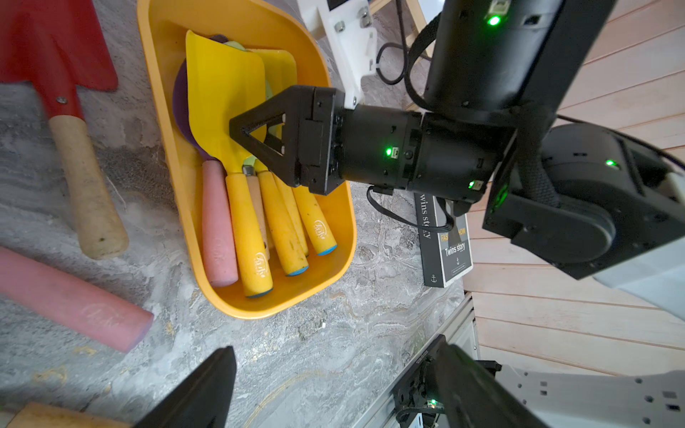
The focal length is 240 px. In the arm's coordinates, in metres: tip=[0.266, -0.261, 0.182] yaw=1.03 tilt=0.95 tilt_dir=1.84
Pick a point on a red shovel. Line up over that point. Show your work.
Red shovel: at (53, 48)
Going straight down, the gripper lands at: (233, 314)
Error right in the picture ~ -0.109 m
Error up in the picture ~ 0.164 m
Picture right, in the arm's axes = (cos(yaw), sin(yaw)) = (cos(1.03), sin(1.03)) = (0.515, 0.857)
Picture up, in the arm's axes = (-sin(yaw), cos(yaw)) = (-0.857, 0.515)
Move = error right * picture right + error up * picture up = -0.109 * (0.515, 0.857) + 0.164 * (-0.857, 0.515) = (-0.197, -0.009) m
Target = tip + move = (0.266, -0.261) + (-0.197, -0.009) = (0.069, -0.270) m
Distance to move = sqrt((-0.197)**2 + (-0.009)**2) = 0.197 m
Lined up already (within 0.02 m)? 0.197 >= 0.02, so no
